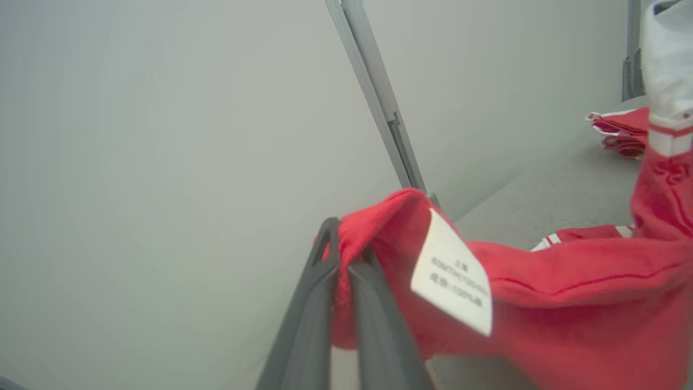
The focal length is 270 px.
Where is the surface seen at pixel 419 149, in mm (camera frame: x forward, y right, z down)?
(718, 196, -108)

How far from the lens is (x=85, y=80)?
0.398 meters

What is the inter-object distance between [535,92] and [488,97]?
200mm

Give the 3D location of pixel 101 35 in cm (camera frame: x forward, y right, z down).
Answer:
(39.1, -37.9, -24.1)

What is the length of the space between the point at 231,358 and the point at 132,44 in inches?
27.44

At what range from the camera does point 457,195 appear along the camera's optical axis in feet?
2.706

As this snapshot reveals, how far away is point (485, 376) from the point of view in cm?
24.6

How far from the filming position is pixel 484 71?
0.720 metres

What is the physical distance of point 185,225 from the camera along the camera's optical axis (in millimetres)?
524

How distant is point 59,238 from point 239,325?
394 millimetres

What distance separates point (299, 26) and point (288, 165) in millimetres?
274

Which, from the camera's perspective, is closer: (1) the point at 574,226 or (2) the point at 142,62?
(1) the point at 574,226

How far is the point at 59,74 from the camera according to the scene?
38.2 cm

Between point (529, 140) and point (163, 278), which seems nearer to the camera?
point (163, 278)

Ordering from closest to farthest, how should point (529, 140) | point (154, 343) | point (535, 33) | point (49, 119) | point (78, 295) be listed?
point (49, 119) < point (78, 295) < point (154, 343) < point (535, 33) < point (529, 140)

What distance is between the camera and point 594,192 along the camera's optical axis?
364 mm

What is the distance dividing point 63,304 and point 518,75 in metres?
1.209

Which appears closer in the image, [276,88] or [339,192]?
[276,88]

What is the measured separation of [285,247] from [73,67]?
0.490m

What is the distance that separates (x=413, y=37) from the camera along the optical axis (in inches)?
24.20

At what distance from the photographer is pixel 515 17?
0.704 metres

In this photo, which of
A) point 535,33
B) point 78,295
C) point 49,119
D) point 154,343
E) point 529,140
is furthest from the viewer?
point 529,140

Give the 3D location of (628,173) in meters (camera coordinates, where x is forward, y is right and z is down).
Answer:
(0.361, 0.401, -0.025)
